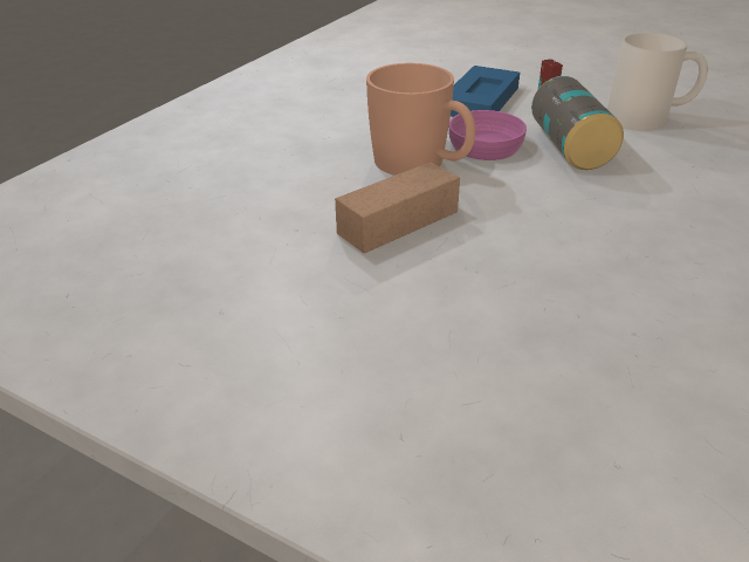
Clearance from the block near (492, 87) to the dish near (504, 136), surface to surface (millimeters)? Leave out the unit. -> 21
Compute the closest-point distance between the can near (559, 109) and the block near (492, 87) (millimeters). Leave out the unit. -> 50
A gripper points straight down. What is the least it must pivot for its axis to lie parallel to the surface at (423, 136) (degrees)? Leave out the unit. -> 5
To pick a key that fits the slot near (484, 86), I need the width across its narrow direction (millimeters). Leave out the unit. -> 34
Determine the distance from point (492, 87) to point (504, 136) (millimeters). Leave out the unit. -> 125
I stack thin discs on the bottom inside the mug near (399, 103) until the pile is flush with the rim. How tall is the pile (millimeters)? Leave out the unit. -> 88
